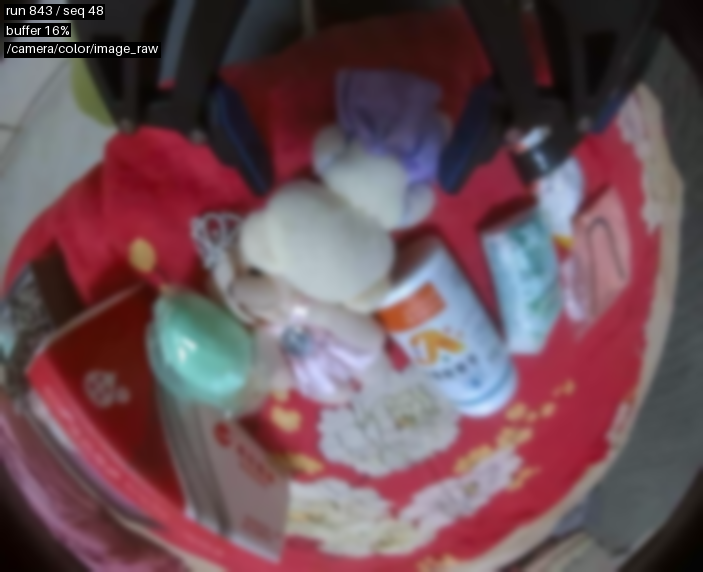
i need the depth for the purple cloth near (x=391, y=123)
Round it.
approximately 9 centimeters
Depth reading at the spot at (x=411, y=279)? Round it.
approximately 11 centimeters
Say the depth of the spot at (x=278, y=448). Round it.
approximately 15 centimeters
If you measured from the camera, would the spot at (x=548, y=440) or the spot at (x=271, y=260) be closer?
the spot at (x=271, y=260)
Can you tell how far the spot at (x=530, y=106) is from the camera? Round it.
approximately 6 centimeters
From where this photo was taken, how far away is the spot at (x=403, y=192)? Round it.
approximately 10 centimeters
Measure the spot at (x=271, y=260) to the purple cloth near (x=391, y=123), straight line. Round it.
approximately 6 centimeters
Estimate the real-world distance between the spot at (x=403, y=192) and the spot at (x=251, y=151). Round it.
approximately 6 centimeters
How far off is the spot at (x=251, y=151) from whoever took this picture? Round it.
approximately 9 centimeters
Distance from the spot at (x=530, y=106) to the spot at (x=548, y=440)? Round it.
approximately 36 centimeters
